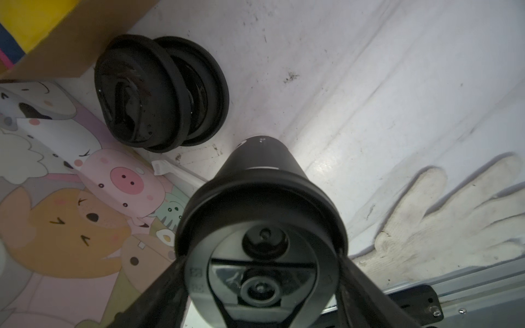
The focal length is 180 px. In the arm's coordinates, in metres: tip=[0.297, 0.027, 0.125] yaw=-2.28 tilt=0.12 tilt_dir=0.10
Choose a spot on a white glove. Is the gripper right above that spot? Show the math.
White glove: pixel (440, 221)
Going straight down, the gripper lands at: (257, 263)
Gap right in the image ≈ 0.197 m
Gap up in the image ≈ -0.056 m (as if seen from straight overhead; perspective puts the point's pixel above the landing spot)
Image right, in the arm's axes = (cos(yaw), sin(yaw)) = (cos(-2.28), sin(-2.28)) = (-0.651, -0.759)
Image up, in the arm's axes = (-sin(yaw), cos(yaw)) = (0.759, -0.651)
Move = gap right × image right + gap up × image up = 0.197 × (-0.651, -0.759) + (-0.056) × (0.759, -0.651) = (-0.171, -0.113) m
New position = tip + move = (0.297, 0.027) + (-0.171, -0.113) = (0.126, -0.086) m
Length of the move = √((-0.171)² + (-0.113)²) = 0.205 m
Lined up (within 0.02 m)? 0.205 ≥ 0.02, so no
